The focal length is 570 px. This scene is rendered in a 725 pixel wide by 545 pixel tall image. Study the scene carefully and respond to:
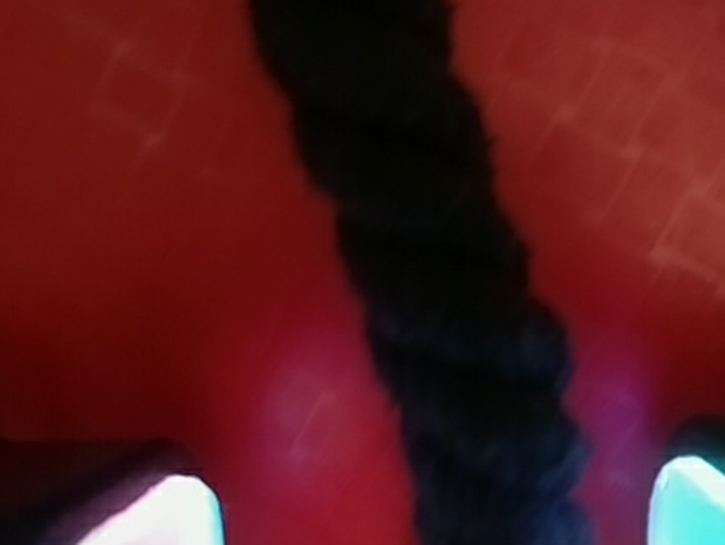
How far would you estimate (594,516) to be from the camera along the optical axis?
7.7 cm

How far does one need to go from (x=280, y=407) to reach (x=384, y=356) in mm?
17

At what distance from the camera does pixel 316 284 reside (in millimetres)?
79

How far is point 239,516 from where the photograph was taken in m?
0.085

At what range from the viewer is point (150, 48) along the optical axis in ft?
0.257

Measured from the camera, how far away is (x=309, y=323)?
0.262ft

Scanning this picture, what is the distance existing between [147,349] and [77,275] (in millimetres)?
15

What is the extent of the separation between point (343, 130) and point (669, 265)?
0.047 metres

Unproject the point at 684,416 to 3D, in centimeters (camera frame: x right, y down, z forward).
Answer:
(4.5, 2.0, 7.5)

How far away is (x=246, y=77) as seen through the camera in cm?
7.7

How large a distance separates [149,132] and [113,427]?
0.146 feet

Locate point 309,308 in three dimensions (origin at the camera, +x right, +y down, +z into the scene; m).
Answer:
(-0.007, 0.005, 0.080)

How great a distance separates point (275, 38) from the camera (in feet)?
0.234

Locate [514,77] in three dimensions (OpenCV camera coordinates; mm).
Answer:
(20, -26, 72)

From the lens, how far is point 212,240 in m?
0.081

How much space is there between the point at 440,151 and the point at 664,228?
3.2cm

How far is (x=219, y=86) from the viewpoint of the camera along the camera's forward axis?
0.078 metres
